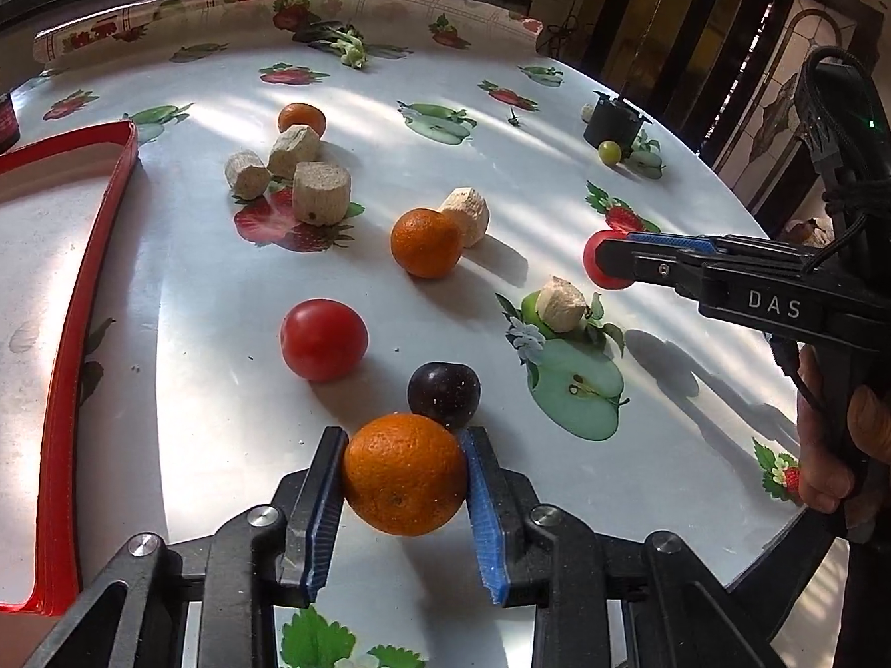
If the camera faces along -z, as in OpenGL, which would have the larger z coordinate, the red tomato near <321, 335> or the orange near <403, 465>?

the orange

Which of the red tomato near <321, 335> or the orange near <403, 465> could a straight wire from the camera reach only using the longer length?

the red tomato

